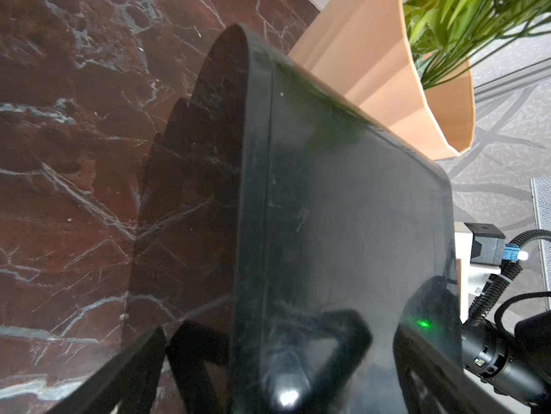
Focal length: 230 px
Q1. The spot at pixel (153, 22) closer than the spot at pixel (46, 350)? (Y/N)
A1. N

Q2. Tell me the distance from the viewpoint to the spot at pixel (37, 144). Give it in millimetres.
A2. 174

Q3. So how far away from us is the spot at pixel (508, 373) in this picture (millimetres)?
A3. 225

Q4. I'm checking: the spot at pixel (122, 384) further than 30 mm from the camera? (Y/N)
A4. Y

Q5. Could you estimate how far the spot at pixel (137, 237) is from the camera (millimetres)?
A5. 208

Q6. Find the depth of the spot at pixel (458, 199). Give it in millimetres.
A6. 700

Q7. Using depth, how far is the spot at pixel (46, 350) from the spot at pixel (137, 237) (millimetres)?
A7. 91

